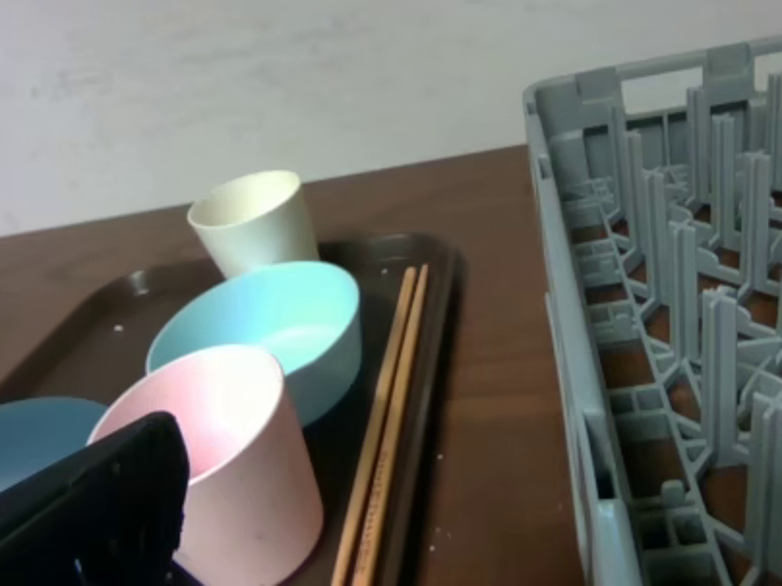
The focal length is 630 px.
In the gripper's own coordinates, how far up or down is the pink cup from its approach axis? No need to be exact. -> Down by 12 cm
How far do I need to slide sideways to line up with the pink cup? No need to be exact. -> Left by 9 cm
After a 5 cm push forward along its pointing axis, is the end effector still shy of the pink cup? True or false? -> True
